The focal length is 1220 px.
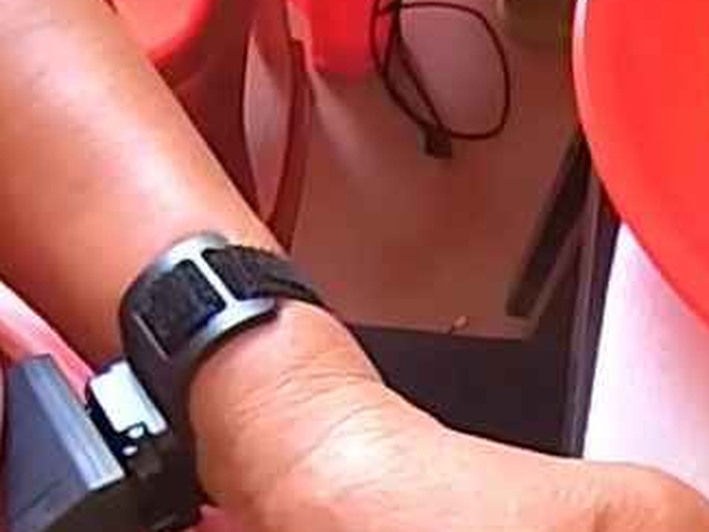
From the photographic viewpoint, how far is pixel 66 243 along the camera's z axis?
1.093 ft

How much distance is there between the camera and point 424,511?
25.3 centimetres

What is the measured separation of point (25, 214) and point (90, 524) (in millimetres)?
96

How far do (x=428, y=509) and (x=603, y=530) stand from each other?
0.115ft

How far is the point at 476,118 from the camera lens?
120.9cm

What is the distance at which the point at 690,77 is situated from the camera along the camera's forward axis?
0.368m

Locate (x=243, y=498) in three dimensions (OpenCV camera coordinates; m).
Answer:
(-0.026, 0.054, 0.291)

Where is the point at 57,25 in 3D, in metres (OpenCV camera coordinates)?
(-0.090, -0.073, 0.366)

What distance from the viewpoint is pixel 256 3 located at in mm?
1100

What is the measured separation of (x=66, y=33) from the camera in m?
0.364

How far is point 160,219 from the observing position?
32.4cm

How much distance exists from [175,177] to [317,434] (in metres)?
0.098

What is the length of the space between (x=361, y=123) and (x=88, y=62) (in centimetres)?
89.2

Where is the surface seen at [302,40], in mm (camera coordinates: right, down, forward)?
(-49, -210, 1127)

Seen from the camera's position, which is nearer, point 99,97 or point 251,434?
point 251,434

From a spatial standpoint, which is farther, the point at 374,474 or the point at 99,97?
the point at 99,97

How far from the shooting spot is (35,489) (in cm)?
29.2

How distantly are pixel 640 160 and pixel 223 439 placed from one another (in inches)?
5.69

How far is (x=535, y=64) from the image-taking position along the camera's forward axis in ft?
4.271
